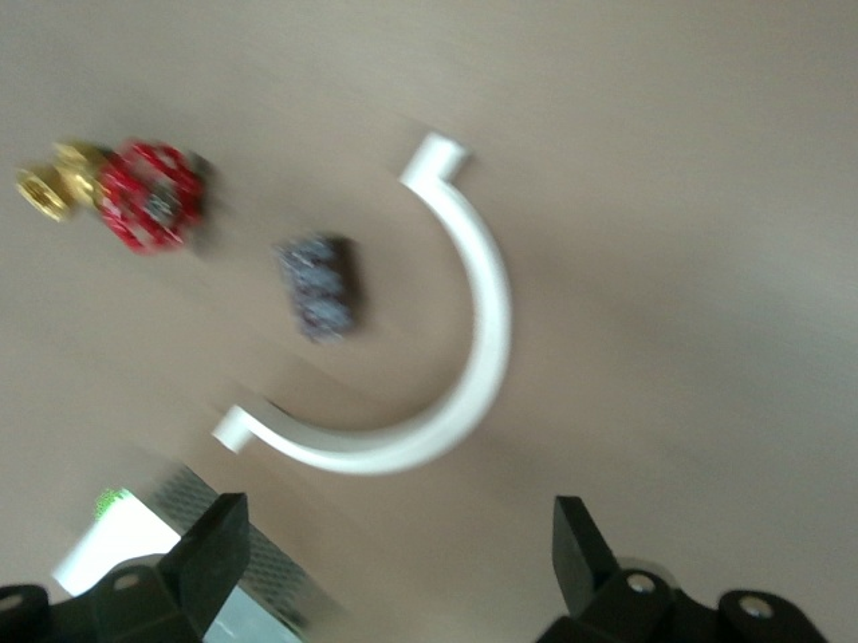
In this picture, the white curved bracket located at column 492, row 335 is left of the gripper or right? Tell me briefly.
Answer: Right, judging by the image.
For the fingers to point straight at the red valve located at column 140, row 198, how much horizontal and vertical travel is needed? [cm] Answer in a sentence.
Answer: Slide 12.0 centimetres left and 11.3 centimetres up.
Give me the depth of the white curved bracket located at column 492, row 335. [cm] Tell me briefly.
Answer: 24.6 centimetres.
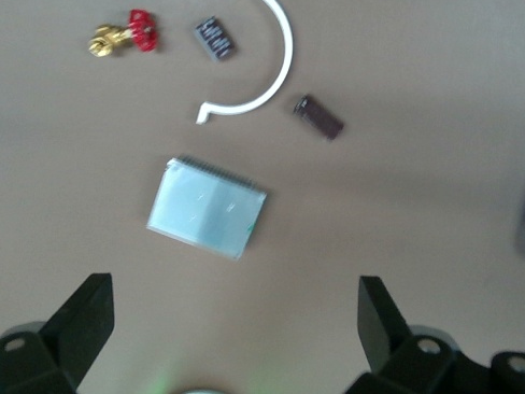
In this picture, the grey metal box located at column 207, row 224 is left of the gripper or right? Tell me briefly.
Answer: Left, judging by the image.
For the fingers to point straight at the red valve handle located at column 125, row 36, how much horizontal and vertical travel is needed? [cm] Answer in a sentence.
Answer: Slide 15.6 centimetres left and 15.8 centimetres up.
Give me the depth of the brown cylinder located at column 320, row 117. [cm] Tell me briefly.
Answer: 52.9 centimetres.
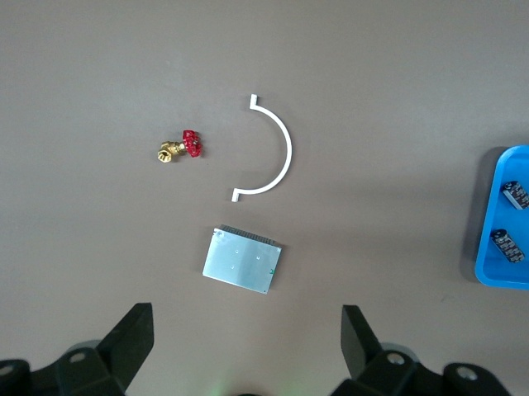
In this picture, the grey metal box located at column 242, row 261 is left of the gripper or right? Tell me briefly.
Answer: Left, judging by the image.
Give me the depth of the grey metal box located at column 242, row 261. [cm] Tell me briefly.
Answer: 60.6 centimetres.
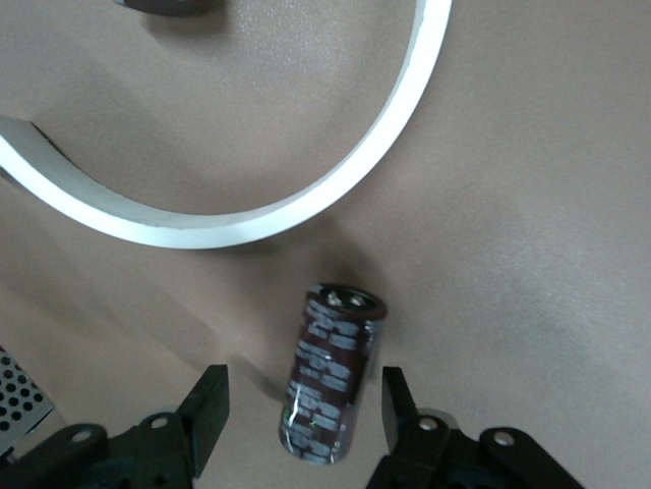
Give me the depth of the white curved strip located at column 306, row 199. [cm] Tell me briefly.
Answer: 13.3 centimetres.
